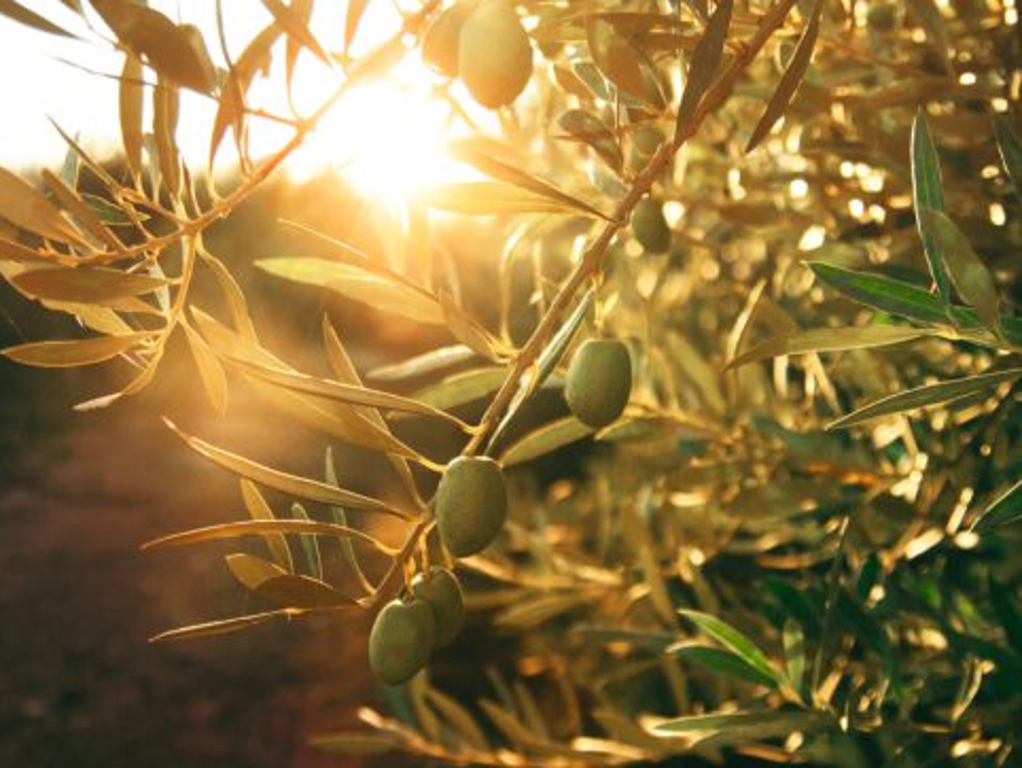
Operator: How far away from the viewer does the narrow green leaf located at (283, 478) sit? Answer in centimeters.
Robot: 26.0 cm.
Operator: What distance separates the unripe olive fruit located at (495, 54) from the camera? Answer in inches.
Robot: 9.5 in.
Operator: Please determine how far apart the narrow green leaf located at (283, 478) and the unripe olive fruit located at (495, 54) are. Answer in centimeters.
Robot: 10.0 cm.
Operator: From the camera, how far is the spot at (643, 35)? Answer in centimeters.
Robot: 27.7 cm.
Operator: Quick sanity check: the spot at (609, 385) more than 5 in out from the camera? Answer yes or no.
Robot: Yes.
